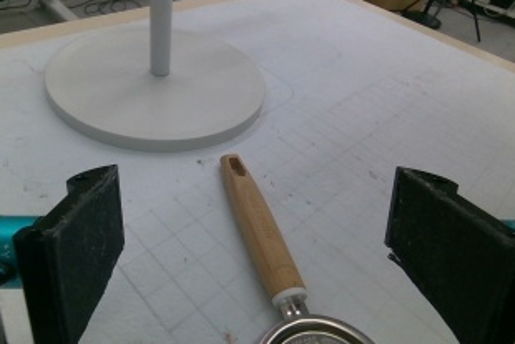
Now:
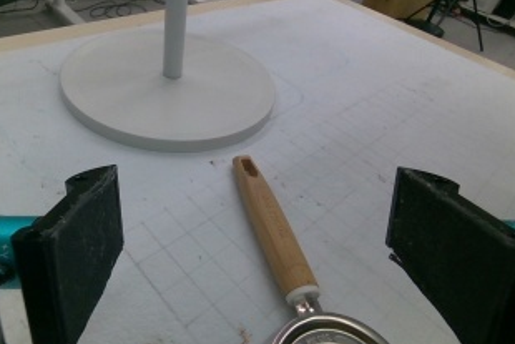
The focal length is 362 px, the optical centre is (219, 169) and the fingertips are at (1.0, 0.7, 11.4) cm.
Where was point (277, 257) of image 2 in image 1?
[263, 258]
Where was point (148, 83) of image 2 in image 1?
[135, 82]
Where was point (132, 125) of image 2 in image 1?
[118, 125]
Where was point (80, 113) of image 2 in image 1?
[64, 114]
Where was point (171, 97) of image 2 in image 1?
[159, 95]
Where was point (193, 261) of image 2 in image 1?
[178, 264]
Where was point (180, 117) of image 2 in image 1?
[167, 115]
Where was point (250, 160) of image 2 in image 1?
[238, 158]
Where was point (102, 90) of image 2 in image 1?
[87, 89]
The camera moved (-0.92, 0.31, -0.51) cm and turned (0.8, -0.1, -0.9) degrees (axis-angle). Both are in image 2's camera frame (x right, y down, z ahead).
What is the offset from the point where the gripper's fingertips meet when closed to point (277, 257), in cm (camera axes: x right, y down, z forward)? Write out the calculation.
Same point in image 1: (263, 258)
Lens distortion: small
Without the rotation = (263, 258) rotated by (-0.8, 0.1, 0.9) degrees = (262, 264)
Disparity in x = 262 - 277 = -15 px
Pixels from centre = 262 - 219 = 43 px
Depth = (focal length * move right - pixels from centre * move ahead) / disparity = (362 * (-0.92) - 43 * (-0.51)) / (-15) = (-333.04 - (-21.93)) / (-15) = -311.11 / (-15) = 20.7 cm
Right of the camera = (x - centre x) * depth / focal length = (277 - 219) * 20.7 / 362 = 3.3 cm
Down from the camera = (y - centre y) * depth / focal length = (257 - 169) * 20.7 / 362 = 5.0 cm
Offset = (right, down, depth) - fingertips = (3.3, 5.0, 20.7) - (1.0, 0.7, 11.4) = (2.3, 4.3, 9.3) cm
Between the fingers? no
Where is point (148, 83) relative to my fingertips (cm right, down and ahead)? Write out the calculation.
Same point in image 1: (135, 82)
Lens distortion: small
Without the rotation = (135, 82) rotated by (-0.8, 0.1, 0.9) degrees = (137, 86)
Disparity in x = 137 - 148 = -11 px
Pixels from centre = 137 - 219 = -82 px
Depth = (focal length * move right - pixels from centre * move ahead) / disparity = (362 * (-0.92) - (-82) * (-0.51)) / (-11) = (-333.04 - 41.82) / (-11) = -374.86 / (-11) = 34.1 cm
Right of the camera = (x - centre x) * depth / focal length = (148 - 219) * 34.1 / 362 = -6.7 cm
Down from the camera = (y - centre y) * depth / focal length = (83 - 169) * 34.1 / 362 = -8.1 cm
Offset = (right, down, depth) - fingertips = (-6.7, -8.1, 34.1) - (1.0, 0.7, 11.4) = (-7.7, -8.8, 22.7) cm
Between the fingers? no
